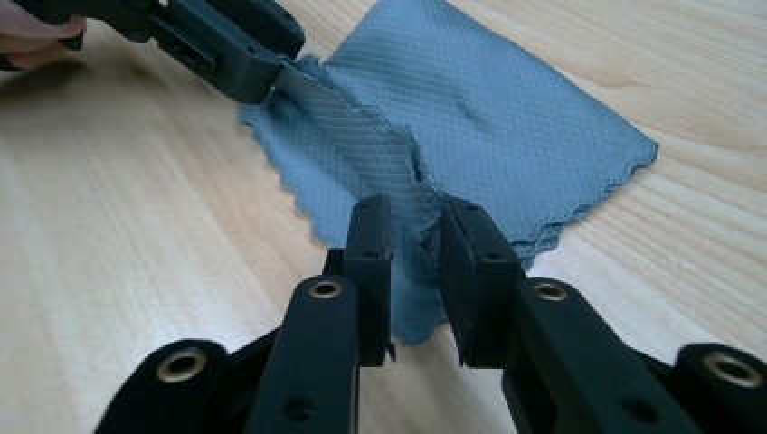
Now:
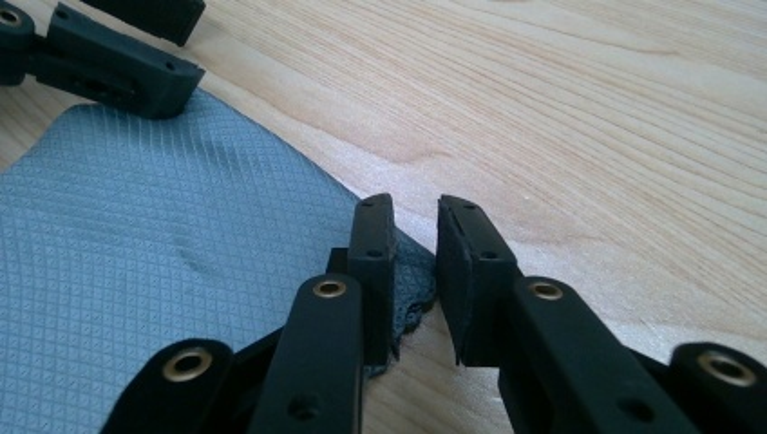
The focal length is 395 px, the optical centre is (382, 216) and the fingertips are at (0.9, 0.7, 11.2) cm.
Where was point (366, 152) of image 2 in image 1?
[579, 78]
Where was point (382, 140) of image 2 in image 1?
[592, 71]
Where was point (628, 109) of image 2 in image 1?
out of view
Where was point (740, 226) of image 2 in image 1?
out of view
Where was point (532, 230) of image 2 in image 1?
[722, 139]
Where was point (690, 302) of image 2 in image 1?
out of view
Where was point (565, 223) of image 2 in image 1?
[751, 138]
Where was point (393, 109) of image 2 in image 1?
[600, 53]
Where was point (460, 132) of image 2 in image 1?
[657, 73]
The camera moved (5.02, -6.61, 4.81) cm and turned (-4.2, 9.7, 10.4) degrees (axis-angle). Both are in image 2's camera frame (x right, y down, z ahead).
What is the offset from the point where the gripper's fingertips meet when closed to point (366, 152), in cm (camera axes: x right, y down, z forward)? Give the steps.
In image 1: (579, 78)
Lens distortion: small
Without the rotation = (579, 78) rotated by (4.2, -9.7, -10.4) degrees = (477, 28)
Disparity in y = 28 − 152 = -124 px
Pixels from centre = 28 − 216 = -188 px
Depth = (focal length × move down − pixels from centre × move ahead) ÷ disparity = (395 × (-6.61) − (-188) × 4.81) ÷ (-124) = (-2610.95 − (-904.28)) ÷ (-124) = -1706.67 ÷ (-124) = 13.8 cm
Right of the camera = (x − centre x) × depth ÷ focal length = (366 − 382) × 13.8 ÷ 395 = -0.6 cm
Down from the camera = (y − centre y) × depth ÷ focal length = (152 − 216) × 13.8 ÷ 395 = -2.2 cm
Offset = (right, down, depth) − fingertips = (-0.6, -2.2, 13.8) − (0.9, 0.7, 11.2) = (-1.5, -2.9, 2.6) cm
Between the fingers? no
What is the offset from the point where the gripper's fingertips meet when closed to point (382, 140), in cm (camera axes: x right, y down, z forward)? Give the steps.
In image 1: (592, 71)
Lens distortion: small
Without the rotation = (592, 71) rotated by (4.2, -9.7, -10.4) degrees = (488, 19)
Disparity in y = 19 − 140 = -121 px
Pixels from centre = 19 − 216 = -197 px
Depth = (focal length × move down − pixels from centre × move ahead) ÷ disparity = (395 × (-6.61) − (-197) × 4.81) ÷ (-121) = (-2610.95 − (-947.57)) ÷ (-121) = -1663.38 ÷ (-121) = 13.7 cm
Right of the camera = (x − centre x) × depth ÷ focal length = (382 − 382) × 13.7 ÷ 395 = 0.0 cm
Down from the camera = (y − centre y) × depth ÷ focal length = (140 − 216) × 13.7 ÷ 395 = -2.6 cm
Offset = (right, down, depth) − fingertips = (0.0, -2.6, 13.7) − (0.9, 0.7, 11.2) = (-0.9, -3.3, 2.5) cm
Between the fingers? no
